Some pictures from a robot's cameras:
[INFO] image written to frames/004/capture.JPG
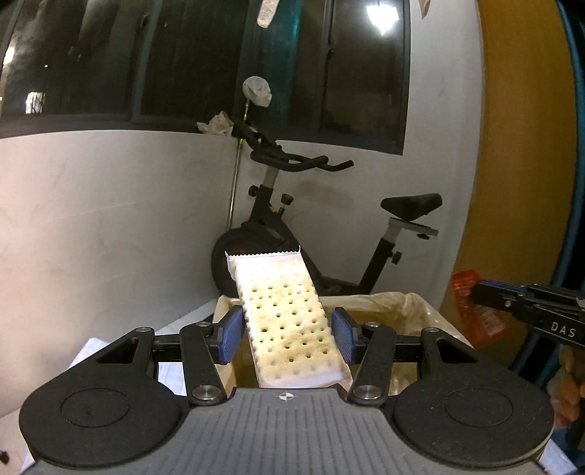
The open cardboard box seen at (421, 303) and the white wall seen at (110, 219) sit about 110 cm from each other.
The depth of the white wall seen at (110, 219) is 94 cm.
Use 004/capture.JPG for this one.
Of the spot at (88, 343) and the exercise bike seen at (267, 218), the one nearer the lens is the spot at (88, 343).
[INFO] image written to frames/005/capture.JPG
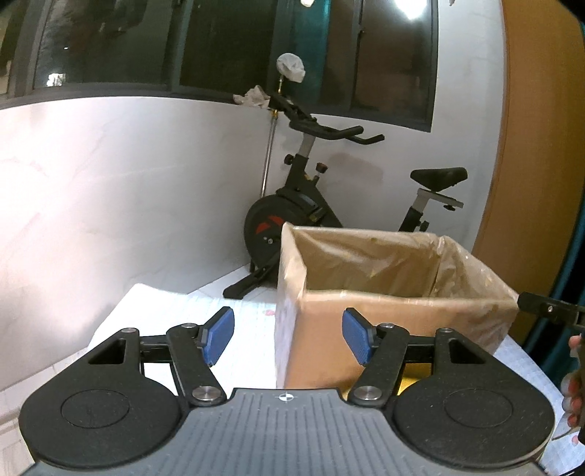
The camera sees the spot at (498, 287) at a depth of 28 cm.
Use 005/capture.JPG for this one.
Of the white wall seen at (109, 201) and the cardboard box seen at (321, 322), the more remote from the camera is the white wall.
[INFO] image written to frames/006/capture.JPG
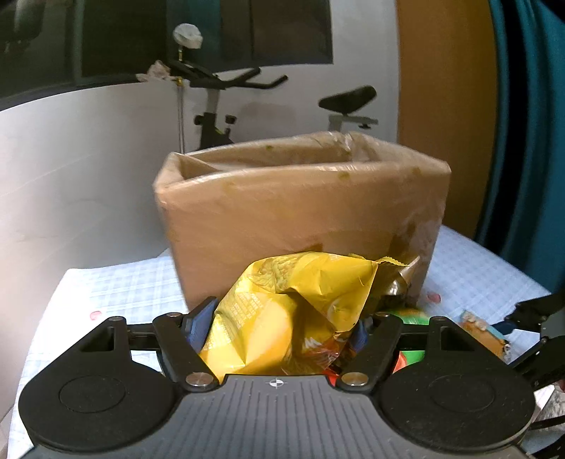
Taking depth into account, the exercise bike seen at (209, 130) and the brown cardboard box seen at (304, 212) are 114 cm apart.
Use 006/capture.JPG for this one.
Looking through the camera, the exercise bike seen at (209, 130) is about 118 cm away.
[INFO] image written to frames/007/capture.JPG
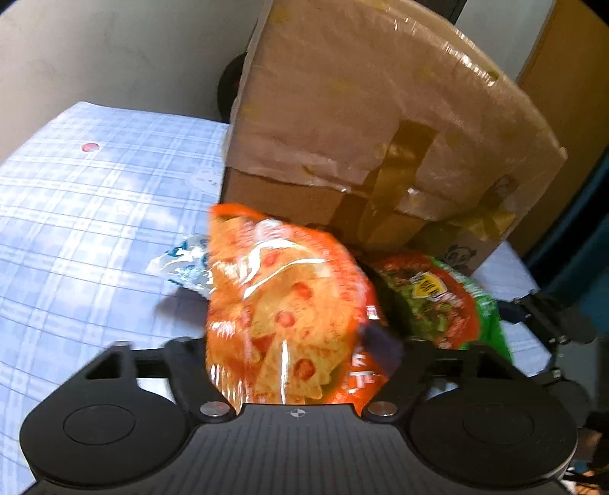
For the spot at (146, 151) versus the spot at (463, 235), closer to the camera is the spot at (463, 235).
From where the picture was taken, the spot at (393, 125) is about 15 cm away.
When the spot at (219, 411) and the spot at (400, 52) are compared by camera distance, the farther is the spot at (400, 52).
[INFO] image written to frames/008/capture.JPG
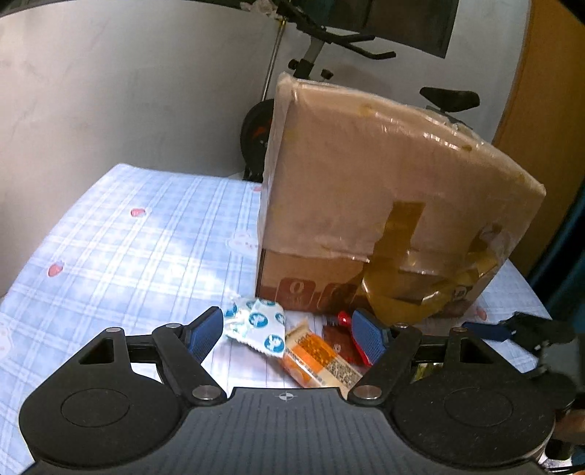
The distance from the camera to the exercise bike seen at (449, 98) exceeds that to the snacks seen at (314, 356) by 53 cm.
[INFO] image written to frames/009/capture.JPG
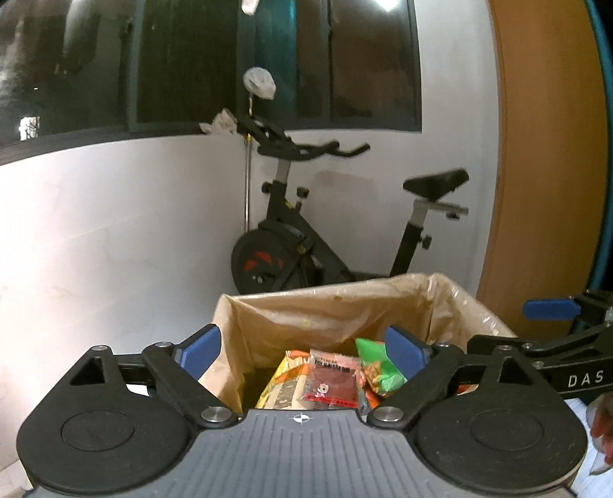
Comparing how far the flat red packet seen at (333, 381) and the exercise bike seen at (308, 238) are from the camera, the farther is the exercise bike.
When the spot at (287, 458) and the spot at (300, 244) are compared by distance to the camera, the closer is the spot at (287, 458).
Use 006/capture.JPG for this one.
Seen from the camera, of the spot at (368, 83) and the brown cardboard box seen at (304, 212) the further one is the spot at (368, 83).
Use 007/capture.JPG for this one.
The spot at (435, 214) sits 21 cm from the camera.
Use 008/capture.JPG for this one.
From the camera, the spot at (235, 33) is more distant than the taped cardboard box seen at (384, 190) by 86 cm.
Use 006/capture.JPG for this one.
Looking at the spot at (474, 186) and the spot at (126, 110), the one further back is the spot at (126, 110).
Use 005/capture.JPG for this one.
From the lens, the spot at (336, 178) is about 148 cm away.
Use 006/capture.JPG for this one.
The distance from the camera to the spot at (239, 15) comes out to 121 cm.
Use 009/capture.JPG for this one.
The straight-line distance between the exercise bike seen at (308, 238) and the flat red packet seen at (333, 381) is 101 cm.
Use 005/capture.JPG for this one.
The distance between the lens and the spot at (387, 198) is 134 cm.
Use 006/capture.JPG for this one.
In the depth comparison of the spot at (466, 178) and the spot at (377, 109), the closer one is the spot at (466, 178).
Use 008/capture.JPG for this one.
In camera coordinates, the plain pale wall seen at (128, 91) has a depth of 81 cm.
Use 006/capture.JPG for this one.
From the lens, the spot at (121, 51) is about 102 cm away.
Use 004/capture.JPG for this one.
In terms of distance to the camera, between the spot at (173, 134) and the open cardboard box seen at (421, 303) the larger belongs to the spot at (173, 134).
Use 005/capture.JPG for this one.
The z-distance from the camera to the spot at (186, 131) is 111 cm.
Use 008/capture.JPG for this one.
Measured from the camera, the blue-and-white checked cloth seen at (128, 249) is 33 cm away.
